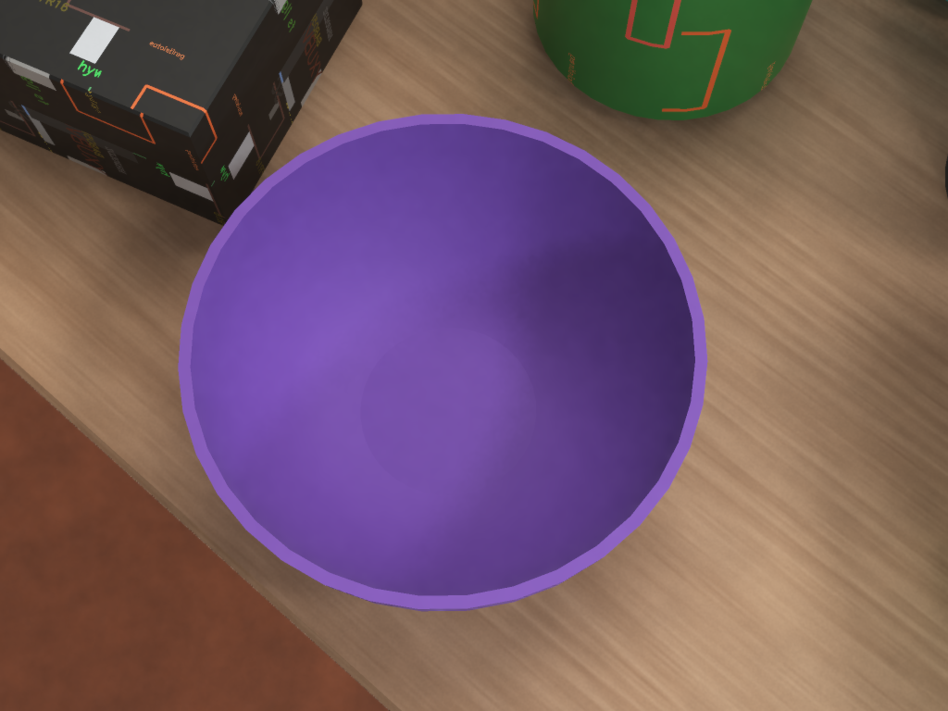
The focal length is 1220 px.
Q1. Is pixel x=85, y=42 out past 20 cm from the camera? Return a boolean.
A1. True

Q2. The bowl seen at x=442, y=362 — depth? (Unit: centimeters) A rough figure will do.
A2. 36 cm

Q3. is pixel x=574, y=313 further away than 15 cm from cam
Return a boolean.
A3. True

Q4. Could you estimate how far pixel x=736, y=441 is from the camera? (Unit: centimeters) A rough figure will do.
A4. 35 cm

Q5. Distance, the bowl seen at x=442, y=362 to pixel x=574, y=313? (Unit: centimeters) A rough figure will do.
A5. 4 cm

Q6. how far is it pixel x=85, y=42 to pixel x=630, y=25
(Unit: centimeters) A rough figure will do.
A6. 15 cm

